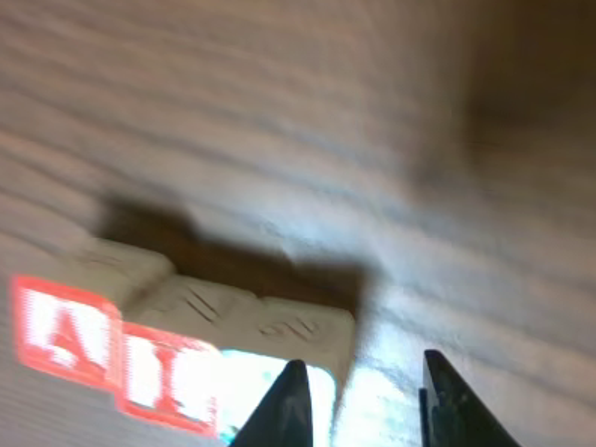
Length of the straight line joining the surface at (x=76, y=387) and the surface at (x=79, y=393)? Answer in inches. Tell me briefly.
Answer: Just about 0.1 in.
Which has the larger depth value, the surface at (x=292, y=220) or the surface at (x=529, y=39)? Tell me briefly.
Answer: The surface at (x=292, y=220).
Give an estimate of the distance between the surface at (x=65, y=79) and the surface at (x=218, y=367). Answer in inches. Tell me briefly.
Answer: Around 3.8 in, point to point.
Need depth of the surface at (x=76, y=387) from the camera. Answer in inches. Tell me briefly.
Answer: I'd say 7.4 in.
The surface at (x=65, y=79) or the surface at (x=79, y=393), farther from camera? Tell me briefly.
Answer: My answer is the surface at (x=79, y=393).
